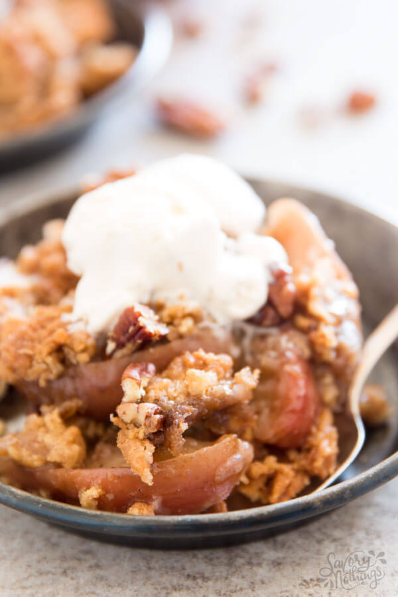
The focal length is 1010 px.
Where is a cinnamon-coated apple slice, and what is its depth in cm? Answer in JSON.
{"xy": [111, 371], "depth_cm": 25.7}
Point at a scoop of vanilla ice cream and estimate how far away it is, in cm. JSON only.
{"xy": [170, 243], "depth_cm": 26.5}
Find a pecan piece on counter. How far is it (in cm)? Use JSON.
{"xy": [189, 118], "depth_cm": 44.7}
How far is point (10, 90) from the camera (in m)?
0.412
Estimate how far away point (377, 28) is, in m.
0.528
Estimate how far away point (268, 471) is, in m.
0.258
